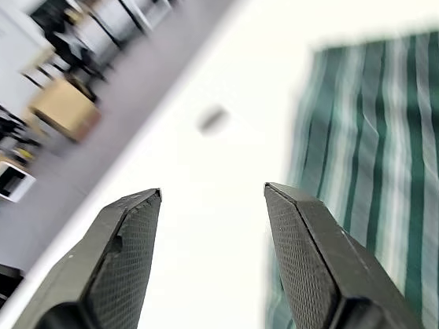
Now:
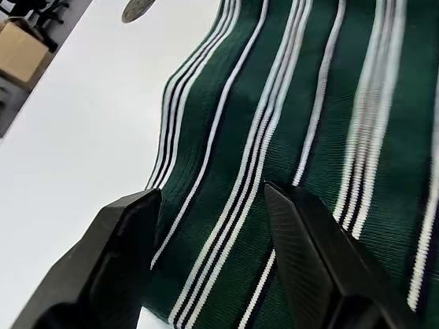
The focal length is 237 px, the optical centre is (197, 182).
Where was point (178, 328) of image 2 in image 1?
out of view
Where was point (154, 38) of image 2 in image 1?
[218, 154]
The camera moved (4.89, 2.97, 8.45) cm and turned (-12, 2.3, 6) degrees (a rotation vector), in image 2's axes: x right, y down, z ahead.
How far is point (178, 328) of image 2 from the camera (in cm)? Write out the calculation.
Same point in image 1: out of view, so can't triangulate
Depth ≈ 9.4 cm
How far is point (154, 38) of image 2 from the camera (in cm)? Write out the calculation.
Same point in image 1: (218, 154)
Lens distortion: small
With the camera's turn undone = (218, 154) rotated by (12, -2.3, -6) degrees = (203, 100)
Shift in y = 100 - 38 = 62 px
Pixels from centre = 100 - 182 = -82 px
Depth = (focal length × move down - pixels from centre × move ahead) / shift = (237 × 2.97 - (-82) × 8.45) / 62 = (703.89 - (-692.9)) / 62 = 1396.79 / 62 = 22.5 cm
